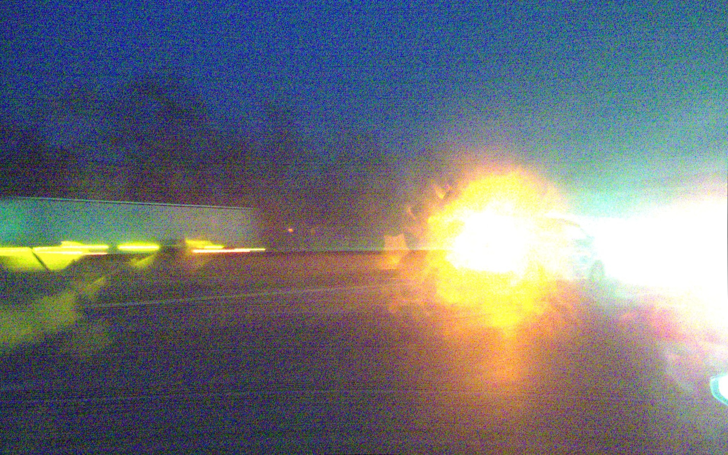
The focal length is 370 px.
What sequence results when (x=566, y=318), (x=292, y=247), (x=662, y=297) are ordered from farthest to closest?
1. (x=292, y=247)
2. (x=662, y=297)
3. (x=566, y=318)

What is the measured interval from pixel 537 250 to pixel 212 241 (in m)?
24.2

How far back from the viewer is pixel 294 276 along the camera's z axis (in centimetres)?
991

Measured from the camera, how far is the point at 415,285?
9718 millimetres

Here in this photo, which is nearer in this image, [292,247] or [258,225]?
[292,247]

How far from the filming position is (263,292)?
8111 millimetres

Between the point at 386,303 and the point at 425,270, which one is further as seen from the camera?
the point at 425,270

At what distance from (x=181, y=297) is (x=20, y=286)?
9.15ft

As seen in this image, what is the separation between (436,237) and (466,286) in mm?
1305

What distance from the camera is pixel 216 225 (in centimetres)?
2816

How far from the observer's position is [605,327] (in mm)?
6095

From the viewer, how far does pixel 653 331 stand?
5.91 metres

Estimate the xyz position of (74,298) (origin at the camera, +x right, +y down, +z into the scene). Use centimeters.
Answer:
(-572, 127, 730)

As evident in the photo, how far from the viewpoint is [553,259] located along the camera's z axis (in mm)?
10293

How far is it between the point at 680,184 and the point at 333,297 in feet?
185

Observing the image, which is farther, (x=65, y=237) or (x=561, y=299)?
(x=65, y=237)

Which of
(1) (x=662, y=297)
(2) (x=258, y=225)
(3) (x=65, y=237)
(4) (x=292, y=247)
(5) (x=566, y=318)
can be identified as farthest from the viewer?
(2) (x=258, y=225)

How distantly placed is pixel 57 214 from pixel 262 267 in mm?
23998

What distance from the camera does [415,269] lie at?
31.3 feet

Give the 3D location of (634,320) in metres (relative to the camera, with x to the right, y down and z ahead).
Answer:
(4.76, 1.53, 6.63)

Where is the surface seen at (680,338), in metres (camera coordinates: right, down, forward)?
(4.62, 1.54, 5.51)

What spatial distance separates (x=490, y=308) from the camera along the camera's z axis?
23.9 ft

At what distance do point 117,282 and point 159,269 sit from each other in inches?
32.5
